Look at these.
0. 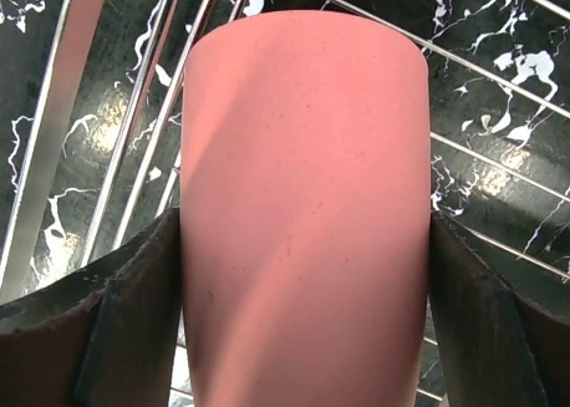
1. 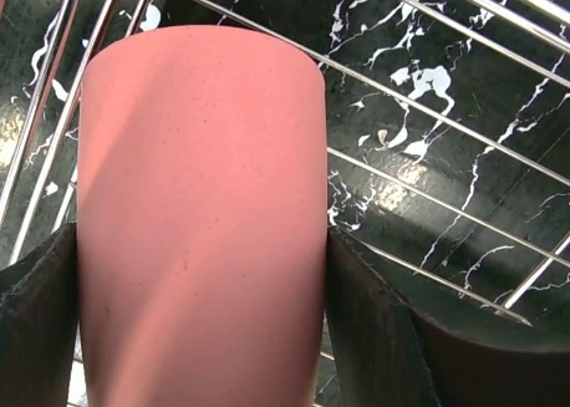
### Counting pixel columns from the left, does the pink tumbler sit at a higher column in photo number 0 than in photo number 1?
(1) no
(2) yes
(2) yes

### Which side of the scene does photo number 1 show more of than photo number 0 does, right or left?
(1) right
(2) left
(1) right

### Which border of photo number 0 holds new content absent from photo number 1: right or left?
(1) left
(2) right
(1) left

